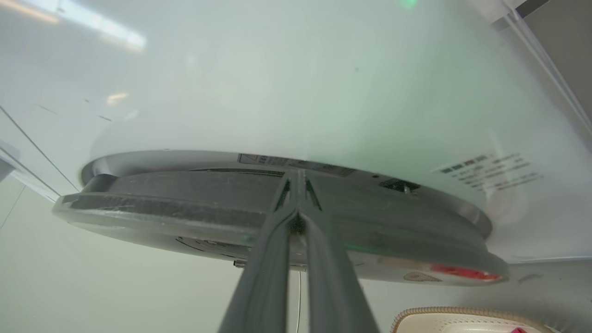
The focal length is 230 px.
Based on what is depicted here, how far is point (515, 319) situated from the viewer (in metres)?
0.31

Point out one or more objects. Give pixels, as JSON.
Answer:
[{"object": "door", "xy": [185, 207]}]

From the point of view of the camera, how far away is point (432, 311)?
423 mm

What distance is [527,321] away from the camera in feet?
1.00
